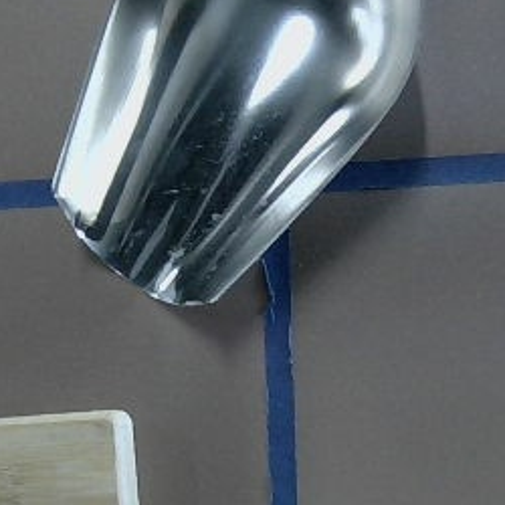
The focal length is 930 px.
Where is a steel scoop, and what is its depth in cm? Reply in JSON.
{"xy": [257, 45], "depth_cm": 31.0}
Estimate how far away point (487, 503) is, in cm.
32.9
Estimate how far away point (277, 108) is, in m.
0.311
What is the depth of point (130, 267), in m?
0.331
